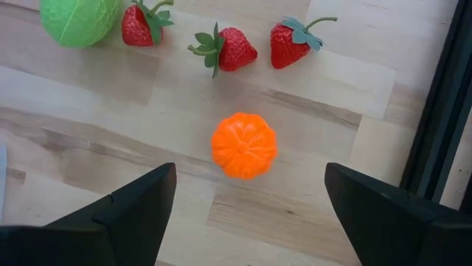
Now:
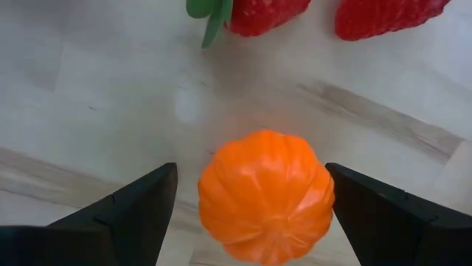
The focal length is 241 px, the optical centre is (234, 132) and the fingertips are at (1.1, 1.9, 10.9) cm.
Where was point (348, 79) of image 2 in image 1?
[285, 87]
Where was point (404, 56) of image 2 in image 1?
[311, 73]
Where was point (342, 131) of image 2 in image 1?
[288, 115]
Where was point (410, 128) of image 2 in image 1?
[327, 110]
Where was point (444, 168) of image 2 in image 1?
[356, 134]
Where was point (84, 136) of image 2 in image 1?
[158, 126]
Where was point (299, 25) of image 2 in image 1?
[256, 65]
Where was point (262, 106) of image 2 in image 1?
[243, 105]
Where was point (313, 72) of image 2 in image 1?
[267, 86]
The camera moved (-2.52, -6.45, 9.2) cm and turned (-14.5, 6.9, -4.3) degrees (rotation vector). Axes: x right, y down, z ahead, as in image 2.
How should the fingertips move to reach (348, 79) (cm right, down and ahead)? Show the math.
In image 1: (285, 87)
Lens distortion: small
Without the rotation = (285, 87) rotated by (14.5, -6.9, 4.3) degrees = (264, 24)
Shift in x = 264 - 348 = -84 px
Pixels from centre = 264 - 234 = 30 px
Depth = (focal length × move right - pixels from centre × move ahead) / shift = (241 × (-2.52) - 30 × 9.2) / (-84) = (-607.32 - 276) / (-84) = -883.32 / (-84) = 10.5 cm
Right of the camera = (x - centre x) × depth / focal length = (348 - 234) × 10.5 / 241 = 5.0 cm
Down from the camera = (y - centre y) × depth / focal length = (79 - 132) × 10.5 / 241 = -2.3 cm
Offset = (right, down, depth) - fingertips = (5.0, -2.3, 10.5) - (1.1, 1.9, 10.9) = (3.9, -4.2, -0.4) cm
If I closed now, would that point be between the fingertips? no
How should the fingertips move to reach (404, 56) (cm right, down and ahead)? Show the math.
In image 1: (311, 73)
Lens distortion: small
Without the rotation = (311, 73) rotated by (14.5, -6.9, 4.3) degrees = (293, 11)
Shift in x = 293 - 404 = -111 px
Pixels from centre = 293 - 234 = 59 px
Depth = (focal length × move right - pixels from centre × move ahead) / shift = (241 × (-2.52) - 59 × 9.2) / (-111) = (-607.32 - 542.8) / (-111) = -1150.12 / (-111) = 10.4 cm
Right of the camera = (x - centre x) × depth / focal length = (404 - 234) × 10.4 / 241 = 7.3 cm
Down from the camera = (y - centre y) × depth / focal length = (56 - 132) × 10.4 / 241 = -3.3 cm
Offset = (right, down, depth) - fingertips = (7.3, -3.3, 10.4) - (1.1, 1.9, 10.9) = (6.2, -5.2, -0.5) cm
If I closed now, would that point be between the fingertips? no
